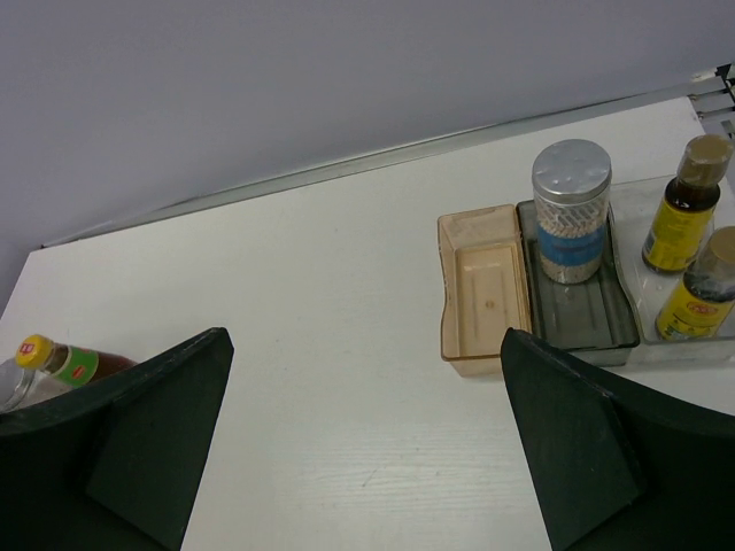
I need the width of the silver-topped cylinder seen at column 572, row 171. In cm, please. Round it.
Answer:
roughly 5 centimetres
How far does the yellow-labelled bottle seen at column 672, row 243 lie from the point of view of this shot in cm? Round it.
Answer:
roughly 38 centimetres
